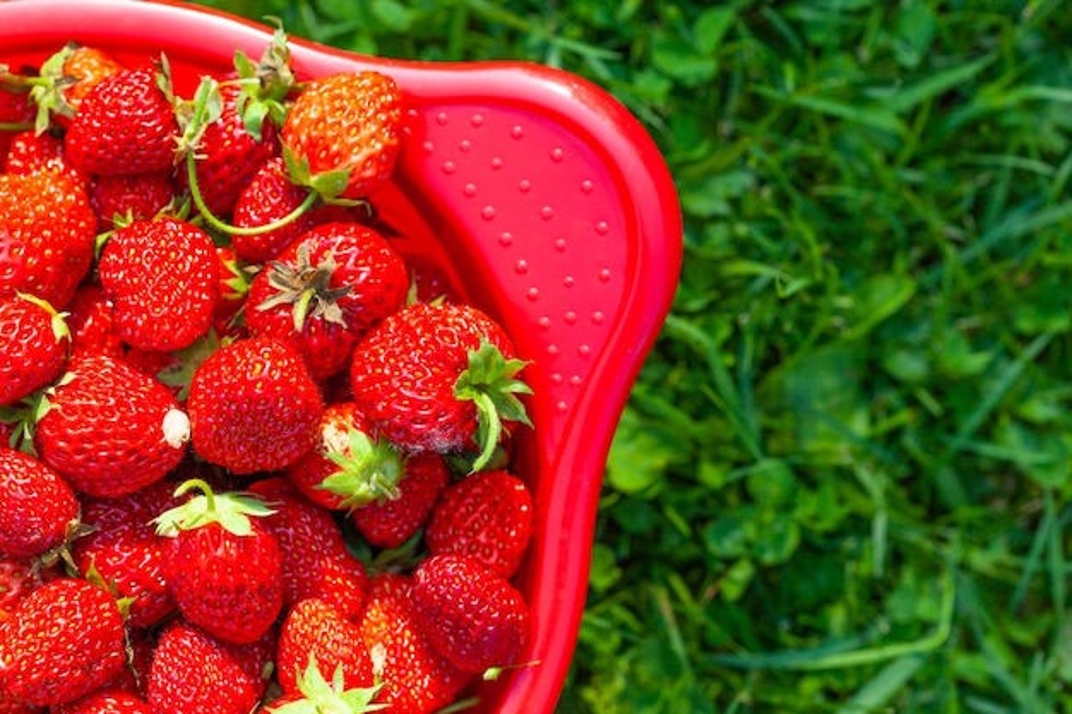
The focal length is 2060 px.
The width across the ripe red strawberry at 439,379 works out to 32 millimeters.
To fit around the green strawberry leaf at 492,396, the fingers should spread 16 millimeters.
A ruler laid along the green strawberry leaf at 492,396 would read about 25 millimeters.
